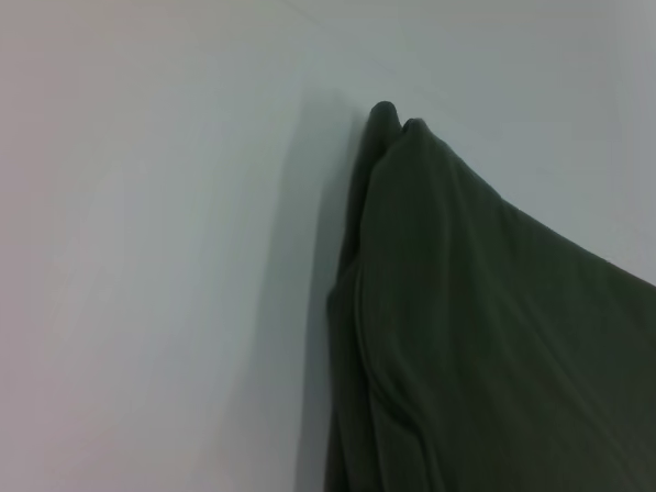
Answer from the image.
Query: Between the surface at (x=11, y=293) and the bare counter seen at (x=139, y=255), what's the distance? [centimetres] Number only.
Result: 3.9
Query: Between the surface at (x=6, y=193) and the surface at (x=236, y=466), what's the distance? [centimetres] Number only.
Result: 10.1
Query: Between the surface at (x=309, y=397) and the surface at (x=15, y=42), what's the distance? [centimetres] Number only.
Result: 14.6
Query: Between the surface at (x=119, y=376) and the surface at (x=200, y=138), what's the distance? [centimetres] Number only.
Result: 9.4
Query: What is the range offset of the surface at (x=200, y=138) behind the bare counter seen at (x=139, y=255)? [centimetres] Number only.
Result: 3.7
Query: quick check: the surface at (x=309, y=397) or the surface at (x=6, y=193) closer to cam?
Result: surface at (x=6, y=193)
Query: quick check: the surface at (x=11, y=293) or the surface at (x=15, y=42) closer to cam?
Result: surface at (x=11, y=293)
Query: Depth reading at the surface at (x=236, y=466)? [centimetres] Number only.
Result: 19.2
